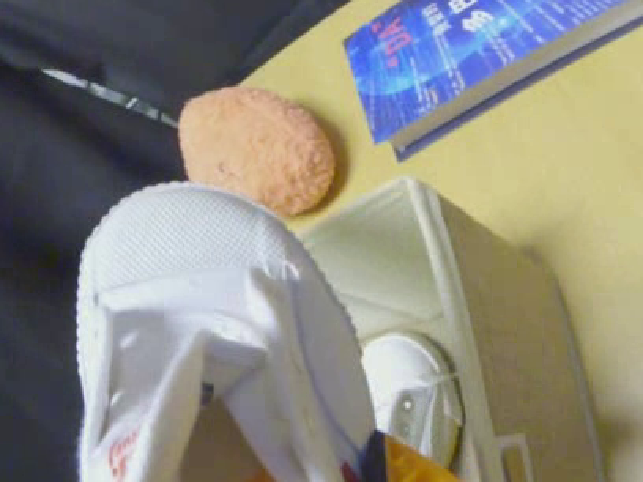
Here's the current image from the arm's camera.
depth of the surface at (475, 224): 225 mm
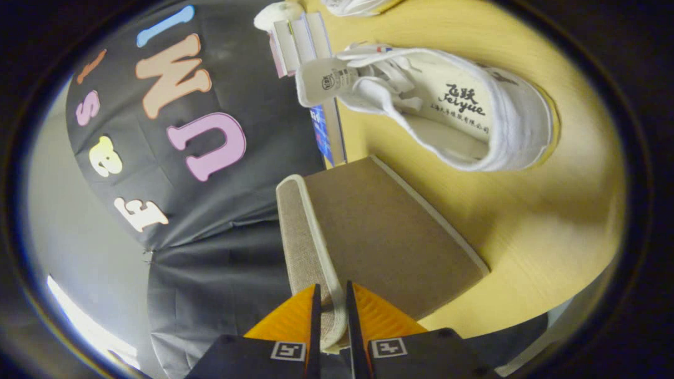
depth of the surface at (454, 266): 146 mm
